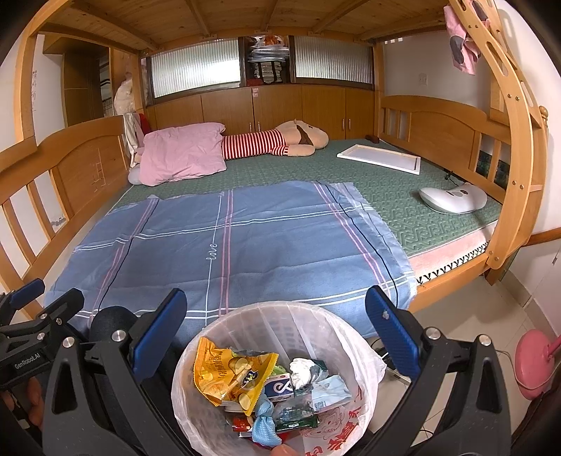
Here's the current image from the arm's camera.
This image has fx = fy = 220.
<question>What depth does the camera see the bed located at column 432, row 229 at?</question>
<answer>~545 mm</answer>
<question>How far off is the yellow chip bag located at column 228, row 379 from the crumpled white tissue located at column 302, row 368?</question>
<answer>~133 mm</answer>
<question>Could you work out the distance between the surface at column 329, row 47 and the small blue-and-white carton located at column 279, row 386?</question>
<answer>~2012 mm</answer>
<question>What's the distance to the yellow chip bag located at column 228, row 379 from the camera position?</question>
<answer>~247 mm</answer>
<question>Where along the depth axis is the crumpled white tissue located at column 302, row 368, counting from the camera?</question>
<answer>~314 mm</answer>
<question>Tell me which of the small blue-and-white carton located at column 279, row 386 and the surface at column 207, row 73 sits nearer to the lens.</question>
<answer>the small blue-and-white carton located at column 279, row 386</answer>
